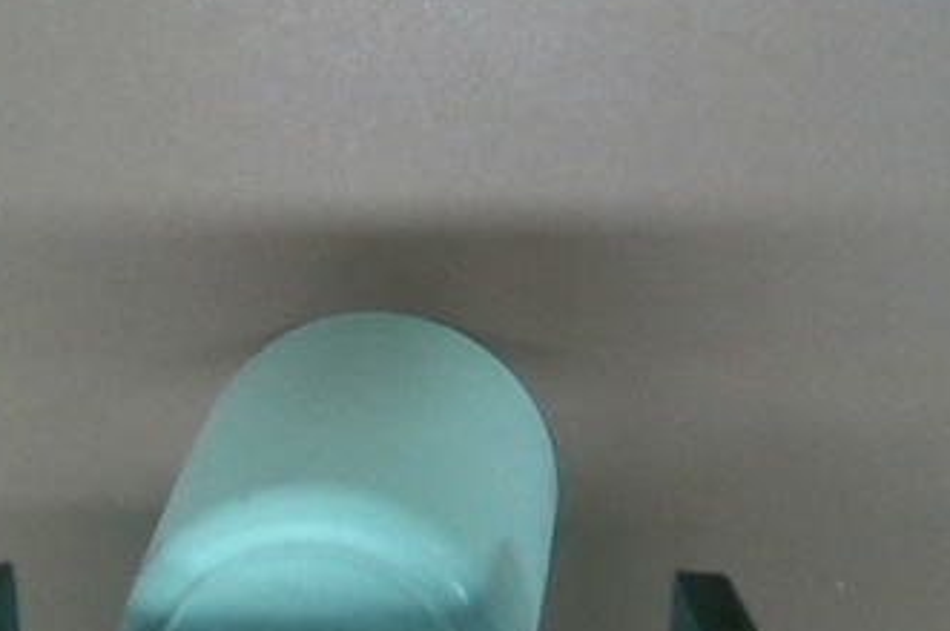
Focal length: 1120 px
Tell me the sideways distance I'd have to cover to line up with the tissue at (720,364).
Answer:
not in frame
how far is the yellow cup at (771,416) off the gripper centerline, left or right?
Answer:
not in the image
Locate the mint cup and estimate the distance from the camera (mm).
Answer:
(334,626), 145 millimeters
